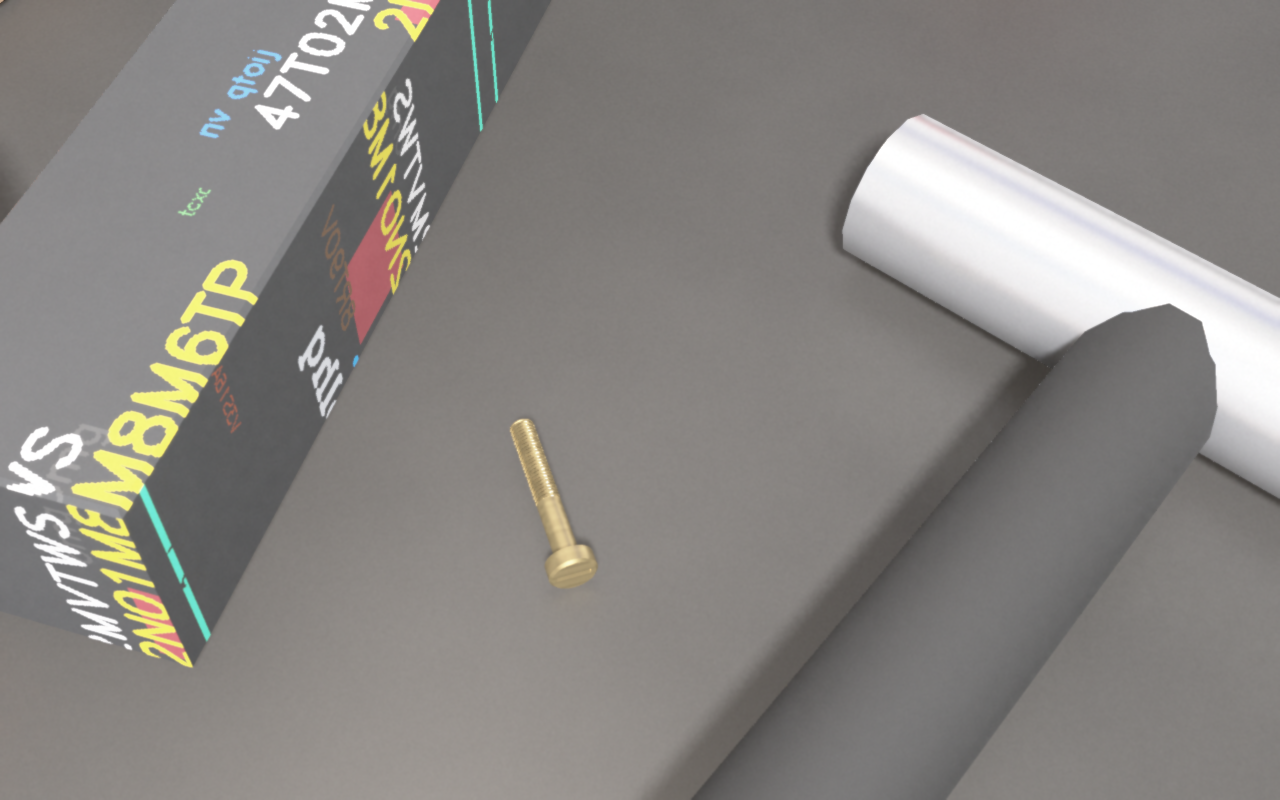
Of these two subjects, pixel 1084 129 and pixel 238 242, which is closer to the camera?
pixel 238 242

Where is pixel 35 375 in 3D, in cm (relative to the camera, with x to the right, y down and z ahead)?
(-7.9, -0.3, 19.4)

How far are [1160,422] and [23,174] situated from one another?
0.667ft

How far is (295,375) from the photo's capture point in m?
0.22

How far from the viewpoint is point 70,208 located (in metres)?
0.21

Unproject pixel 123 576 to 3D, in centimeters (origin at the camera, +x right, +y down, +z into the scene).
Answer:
(-6.8, 2.3, 19.5)

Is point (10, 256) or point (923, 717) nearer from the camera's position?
point (923, 717)

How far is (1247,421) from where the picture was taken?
0.721 feet

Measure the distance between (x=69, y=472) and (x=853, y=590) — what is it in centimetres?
11.2

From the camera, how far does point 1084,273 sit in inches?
9.04

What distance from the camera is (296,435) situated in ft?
0.75

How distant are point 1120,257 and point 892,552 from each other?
58 millimetres

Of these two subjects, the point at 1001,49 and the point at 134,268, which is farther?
the point at 1001,49

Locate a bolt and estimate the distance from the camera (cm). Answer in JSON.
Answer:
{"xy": [552, 513], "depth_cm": 22.3}

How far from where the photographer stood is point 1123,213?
0.893 ft

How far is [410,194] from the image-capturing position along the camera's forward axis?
0.25 meters

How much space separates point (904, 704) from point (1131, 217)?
12.7cm

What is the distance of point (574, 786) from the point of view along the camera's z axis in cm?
20.3
